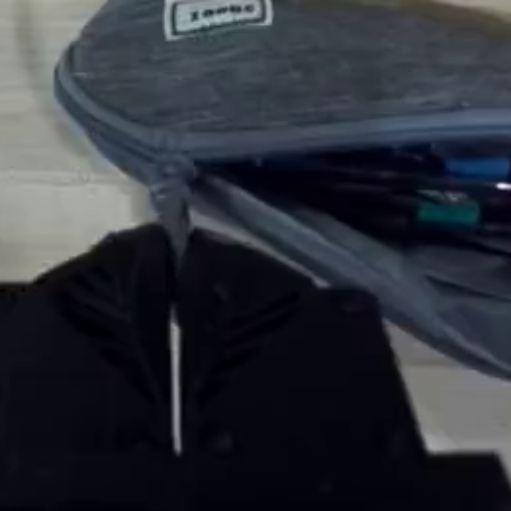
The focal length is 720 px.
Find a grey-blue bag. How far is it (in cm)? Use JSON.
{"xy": [230, 69], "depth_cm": 23.0}
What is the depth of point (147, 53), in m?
0.239
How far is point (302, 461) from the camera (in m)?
0.102
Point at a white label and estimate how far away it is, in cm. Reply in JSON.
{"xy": [194, 16], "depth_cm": 24.5}
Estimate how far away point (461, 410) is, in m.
0.344
